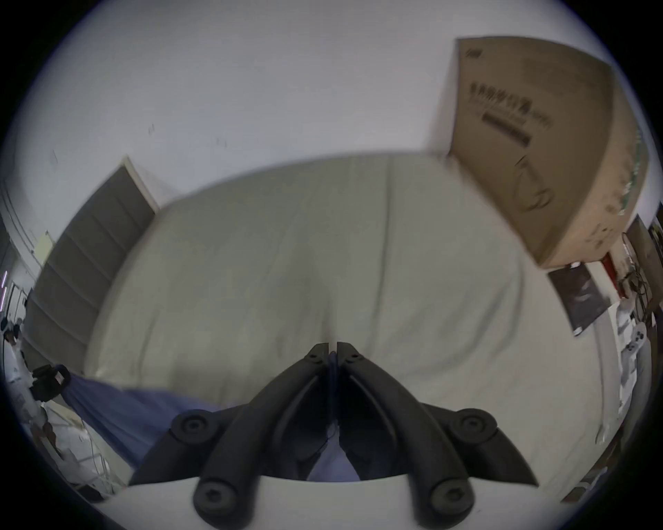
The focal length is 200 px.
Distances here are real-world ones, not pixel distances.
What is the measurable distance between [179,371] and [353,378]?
0.381 meters

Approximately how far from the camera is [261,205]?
524 mm

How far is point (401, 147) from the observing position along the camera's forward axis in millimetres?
650

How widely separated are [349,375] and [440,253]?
1.110 feet

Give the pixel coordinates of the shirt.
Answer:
(122, 409)

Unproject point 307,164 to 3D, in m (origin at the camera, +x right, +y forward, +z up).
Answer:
(-0.090, 0.658, 0.370)

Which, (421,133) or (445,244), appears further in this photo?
(421,133)

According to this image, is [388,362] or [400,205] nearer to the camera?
[388,362]

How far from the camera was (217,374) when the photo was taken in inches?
10.10

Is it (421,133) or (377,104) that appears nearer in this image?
(377,104)

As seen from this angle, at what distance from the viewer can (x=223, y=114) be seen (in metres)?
0.522

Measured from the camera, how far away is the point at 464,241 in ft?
1.143

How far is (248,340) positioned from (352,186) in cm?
45.5

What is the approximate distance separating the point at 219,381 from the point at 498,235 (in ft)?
2.087

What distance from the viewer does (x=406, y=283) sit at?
31.4cm

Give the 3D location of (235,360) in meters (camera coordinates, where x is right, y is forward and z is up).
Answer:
(-0.156, 0.270, -0.155)

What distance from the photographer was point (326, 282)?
13.27 inches

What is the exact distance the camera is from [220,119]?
1.752ft
